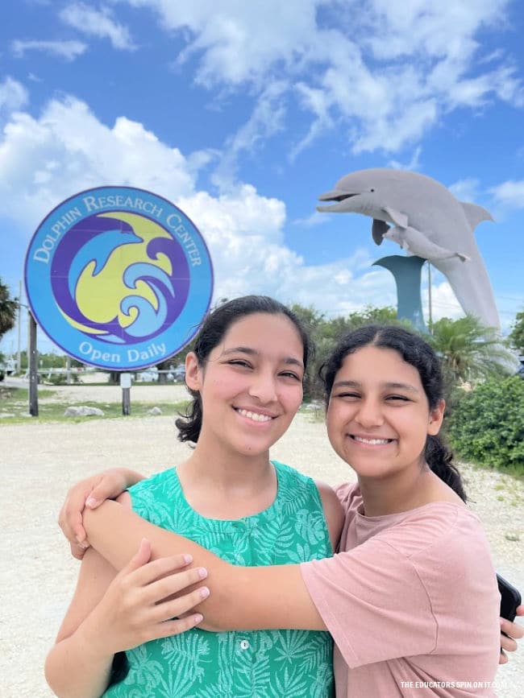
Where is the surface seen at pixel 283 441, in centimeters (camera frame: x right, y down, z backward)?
(39, 170, -927)

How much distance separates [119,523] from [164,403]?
15606 millimetres

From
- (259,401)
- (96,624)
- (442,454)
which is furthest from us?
(442,454)

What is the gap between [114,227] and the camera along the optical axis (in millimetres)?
11688

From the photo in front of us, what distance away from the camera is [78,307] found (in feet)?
37.7

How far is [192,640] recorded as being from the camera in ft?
3.40

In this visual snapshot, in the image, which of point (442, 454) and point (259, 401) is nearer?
point (259, 401)

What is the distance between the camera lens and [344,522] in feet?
4.54

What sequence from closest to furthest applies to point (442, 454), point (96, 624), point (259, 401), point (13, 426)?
point (96, 624) → point (259, 401) → point (442, 454) → point (13, 426)

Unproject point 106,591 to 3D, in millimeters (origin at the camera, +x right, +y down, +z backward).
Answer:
(-312, 487, -1013)

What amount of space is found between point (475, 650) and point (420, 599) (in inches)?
7.2

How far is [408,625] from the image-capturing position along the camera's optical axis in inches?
39.9

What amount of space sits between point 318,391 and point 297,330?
0.57m

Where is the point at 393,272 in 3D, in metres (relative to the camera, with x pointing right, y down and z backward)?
(4.65, -2.70, -17.80)

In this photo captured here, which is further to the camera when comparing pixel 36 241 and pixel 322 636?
pixel 36 241

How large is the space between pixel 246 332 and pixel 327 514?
20.4 inches

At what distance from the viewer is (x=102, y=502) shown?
1134 millimetres

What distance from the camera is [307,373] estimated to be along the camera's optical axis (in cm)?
173

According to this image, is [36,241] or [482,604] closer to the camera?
[482,604]

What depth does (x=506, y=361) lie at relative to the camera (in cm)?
1373

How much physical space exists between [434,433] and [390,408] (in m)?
0.23

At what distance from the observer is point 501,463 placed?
22.7ft

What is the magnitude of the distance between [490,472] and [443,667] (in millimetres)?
6477
